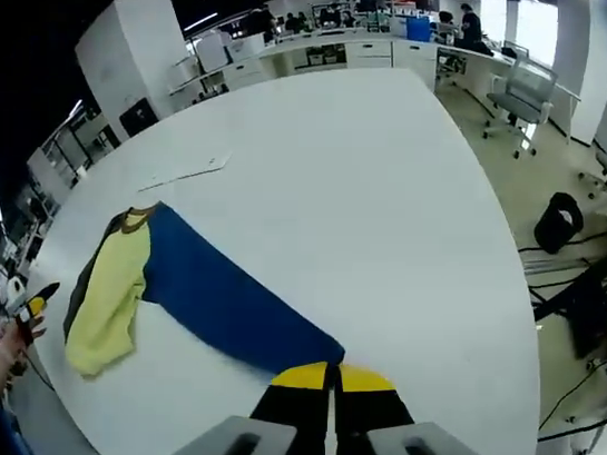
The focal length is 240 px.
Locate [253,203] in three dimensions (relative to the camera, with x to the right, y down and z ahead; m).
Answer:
(-0.074, -0.037, 0.340)

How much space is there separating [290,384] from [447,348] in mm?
163

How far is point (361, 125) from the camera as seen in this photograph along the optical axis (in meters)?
0.422

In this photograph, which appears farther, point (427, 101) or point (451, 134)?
point (427, 101)

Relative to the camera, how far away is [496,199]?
24.7 cm

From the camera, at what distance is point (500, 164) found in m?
1.296

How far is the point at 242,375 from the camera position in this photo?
19.2 cm

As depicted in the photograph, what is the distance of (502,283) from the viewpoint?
18.0cm

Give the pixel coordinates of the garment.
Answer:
(110,292)

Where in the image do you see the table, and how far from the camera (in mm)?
(383, 214), 273 mm

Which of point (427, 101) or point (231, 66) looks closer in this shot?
point (427, 101)

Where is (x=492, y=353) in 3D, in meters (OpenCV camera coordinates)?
(0.176, 0.114, 0.142)

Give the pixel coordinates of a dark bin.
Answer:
[561,219]

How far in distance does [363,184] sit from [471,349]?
0.802 feet

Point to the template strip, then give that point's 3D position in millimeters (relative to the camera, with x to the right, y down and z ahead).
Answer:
(183,175), at (-269, -122, 468)

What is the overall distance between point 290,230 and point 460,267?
0.666 ft

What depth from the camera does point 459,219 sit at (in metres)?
0.242

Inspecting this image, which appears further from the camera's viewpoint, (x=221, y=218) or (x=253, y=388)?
(x=221, y=218)

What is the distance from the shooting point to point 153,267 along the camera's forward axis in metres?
0.303

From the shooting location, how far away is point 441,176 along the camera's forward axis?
0.962ft

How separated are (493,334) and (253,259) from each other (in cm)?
27.8
